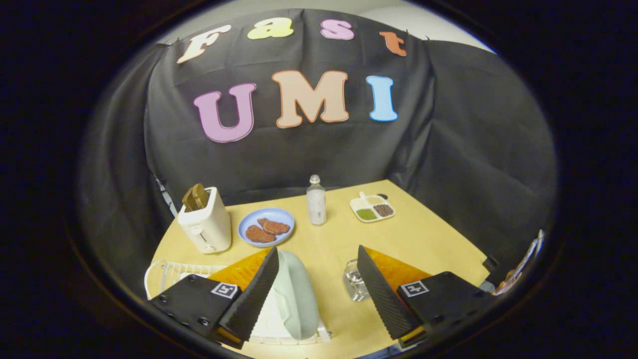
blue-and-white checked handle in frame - no
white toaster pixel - (205, 224)
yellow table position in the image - (423, 239)
